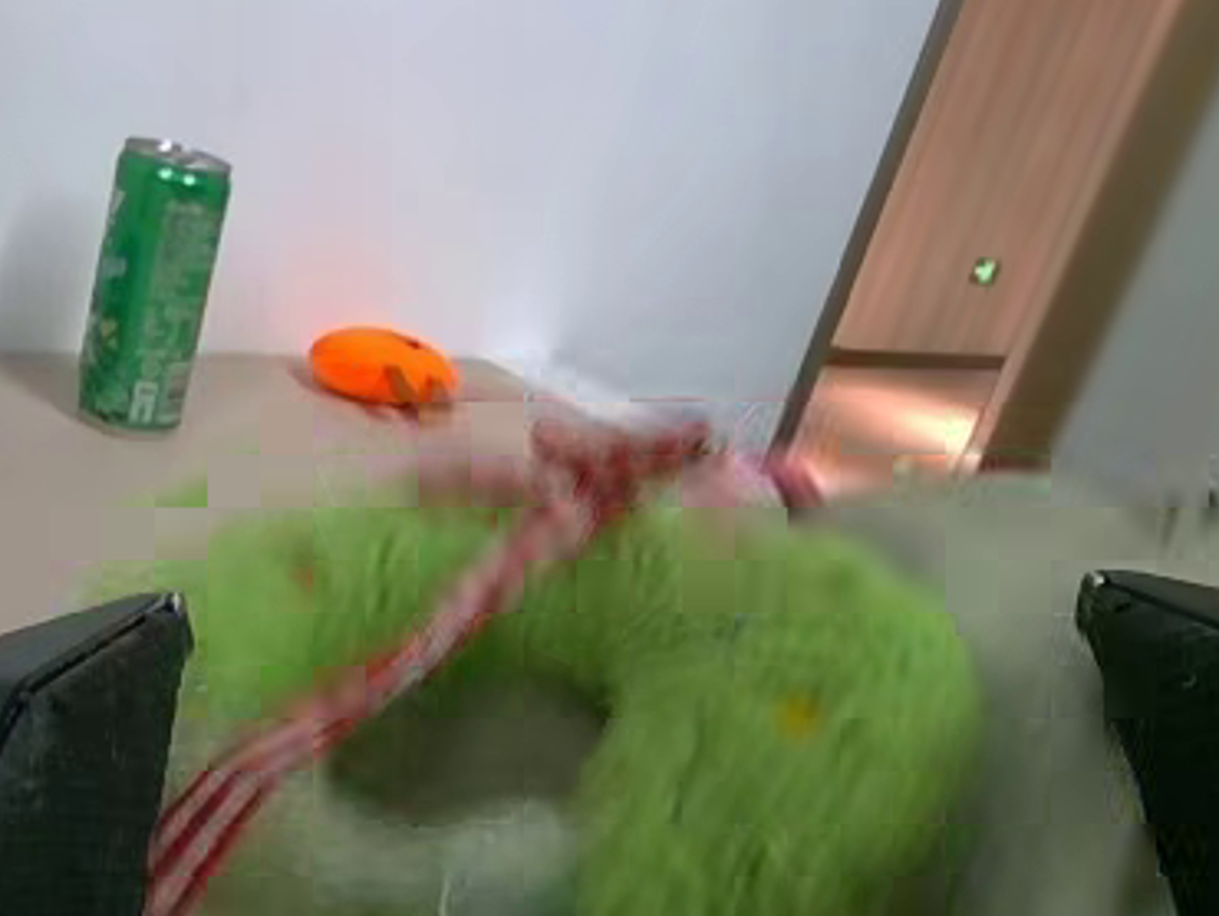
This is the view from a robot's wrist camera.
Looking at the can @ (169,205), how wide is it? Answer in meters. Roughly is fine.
About 0.05 m, judging by the image.
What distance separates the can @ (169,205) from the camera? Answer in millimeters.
Its depth is about 616 mm.
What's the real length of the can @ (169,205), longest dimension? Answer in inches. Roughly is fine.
6 in.
